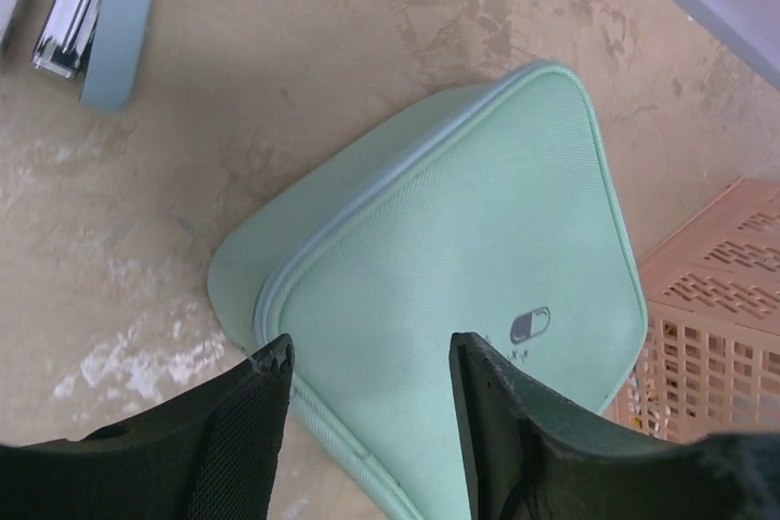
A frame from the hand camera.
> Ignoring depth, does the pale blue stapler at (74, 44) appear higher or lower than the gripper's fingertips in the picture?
In the picture, the pale blue stapler at (74, 44) appears higher than the gripper's fingertips.
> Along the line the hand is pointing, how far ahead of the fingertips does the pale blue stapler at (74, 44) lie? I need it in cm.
Estimated 10.7 cm.
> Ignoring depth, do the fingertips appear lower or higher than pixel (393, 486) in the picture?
The fingertips are higher in the picture.
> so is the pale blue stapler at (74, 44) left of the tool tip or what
yes
